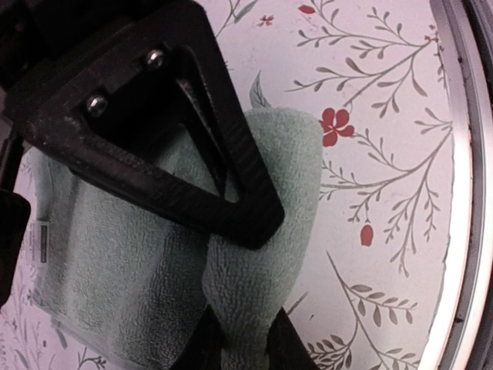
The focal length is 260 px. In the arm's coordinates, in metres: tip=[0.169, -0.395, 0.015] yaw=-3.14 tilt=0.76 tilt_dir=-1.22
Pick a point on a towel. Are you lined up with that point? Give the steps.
Towel: at (131, 277)
Spot straight below the gripper: (245, 314)
Gap right in the image ≈ -0.060 m
Gap up in the image ≈ 0.009 m
Image right, in the arm's axes = (cos(yaw), sin(yaw)) = (cos(-3.14), sin(-3.14)) = (-1.000, -0.002)
Image up, in the arm's axes = (-sin(yaw), cos(yaw)) = (0.002, -1.000)
Move = gap right × image right + gap up × image up = -0.060 × (-1.000, -0.002) + 0.009 × (0.002, -1.000) = (0.060, -0.009) m
Goal = tip + move = (0.169, -0.395) + (0.060, -0.009) = (0.229, -0.404) m
Length of the move = √(0.060² + (-0.009)²) = 0.061 m
Lined up (within 0.02 m)? 0.061 ≥ 0.02, so no
